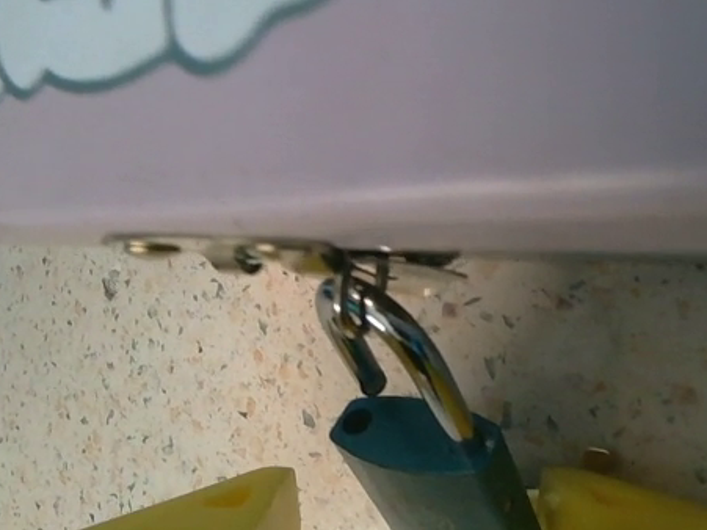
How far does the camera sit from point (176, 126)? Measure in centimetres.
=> Roughly 3.7 cm
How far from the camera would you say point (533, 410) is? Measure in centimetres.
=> Roughly 9.8 cm
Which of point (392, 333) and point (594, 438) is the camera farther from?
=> Point (594, 438)
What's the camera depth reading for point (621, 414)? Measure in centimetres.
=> Roughly 8.9 cm
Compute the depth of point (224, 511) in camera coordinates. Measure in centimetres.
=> Roughly 7.7 cm
